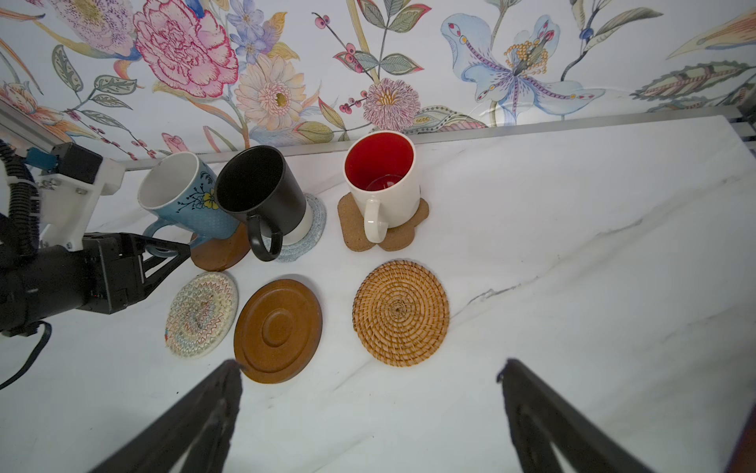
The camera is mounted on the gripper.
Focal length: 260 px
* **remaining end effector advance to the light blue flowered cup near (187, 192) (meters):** 0.22
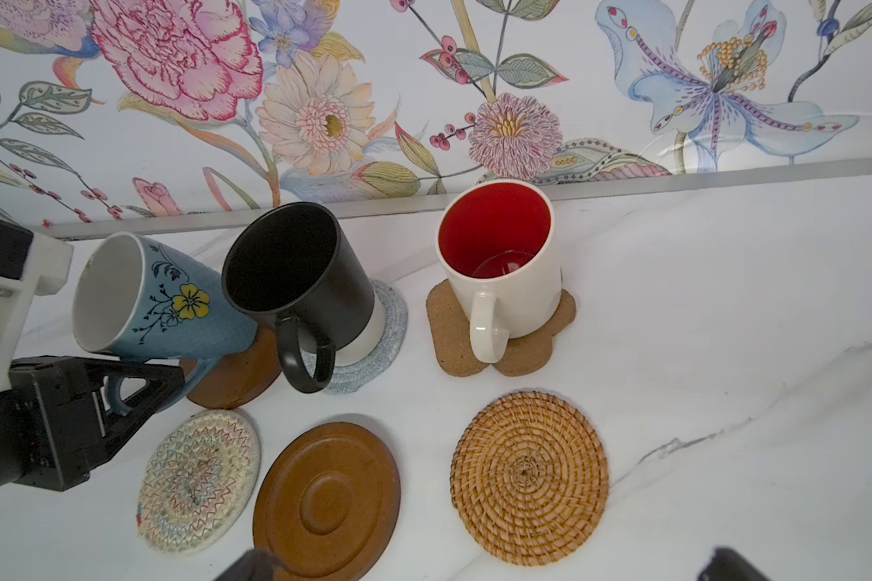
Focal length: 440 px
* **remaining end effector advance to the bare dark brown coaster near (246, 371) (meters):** 0.26
